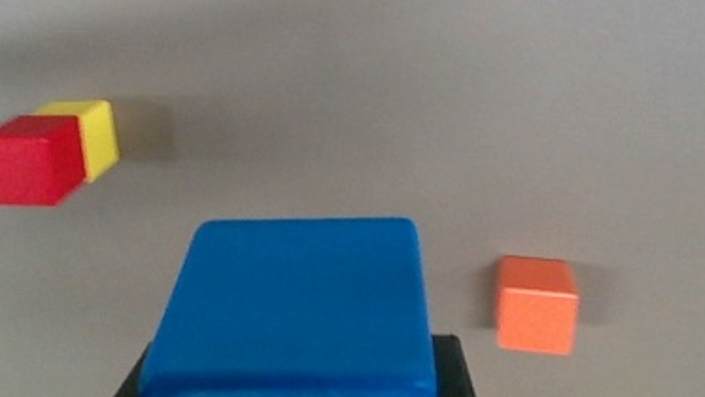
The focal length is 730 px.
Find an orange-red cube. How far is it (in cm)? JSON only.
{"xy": [537, 290], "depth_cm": 51.2}
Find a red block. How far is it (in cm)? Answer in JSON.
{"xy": [33, 157], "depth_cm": 47.4}
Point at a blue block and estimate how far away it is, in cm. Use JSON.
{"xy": [290, 388], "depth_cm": 11.8}
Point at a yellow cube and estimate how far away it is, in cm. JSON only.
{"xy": [95, 120], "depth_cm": 54.1}
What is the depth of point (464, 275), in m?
0.566
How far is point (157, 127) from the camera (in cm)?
56.6
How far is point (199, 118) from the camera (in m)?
0.559
